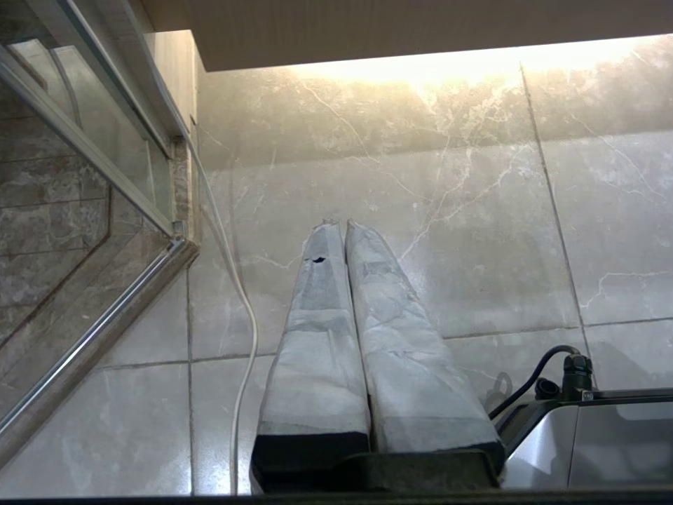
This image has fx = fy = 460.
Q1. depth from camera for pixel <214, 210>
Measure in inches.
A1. 28.0 in

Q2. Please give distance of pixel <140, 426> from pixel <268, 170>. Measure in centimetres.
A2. 42.9 cm

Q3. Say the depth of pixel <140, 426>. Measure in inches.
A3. 23.9 in

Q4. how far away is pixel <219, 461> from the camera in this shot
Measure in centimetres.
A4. 60.5 cm

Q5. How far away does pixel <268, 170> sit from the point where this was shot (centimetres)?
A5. 73.7 cm

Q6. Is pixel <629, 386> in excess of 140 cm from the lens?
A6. no

